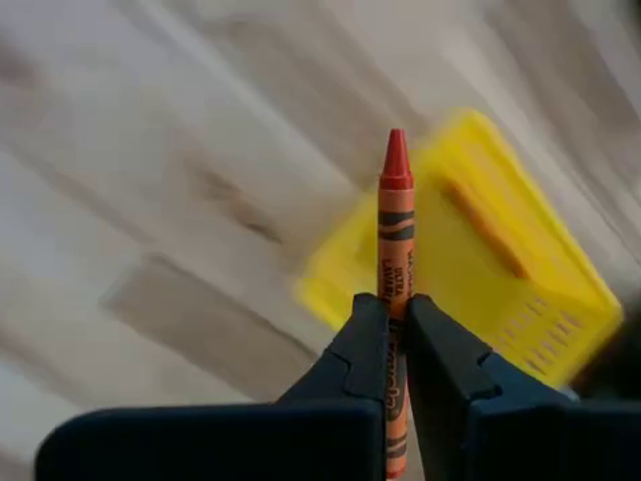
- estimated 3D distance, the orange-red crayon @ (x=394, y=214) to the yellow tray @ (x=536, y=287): 0.216 meters
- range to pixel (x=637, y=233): 0.290 meters
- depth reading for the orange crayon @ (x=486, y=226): 0.254 meters
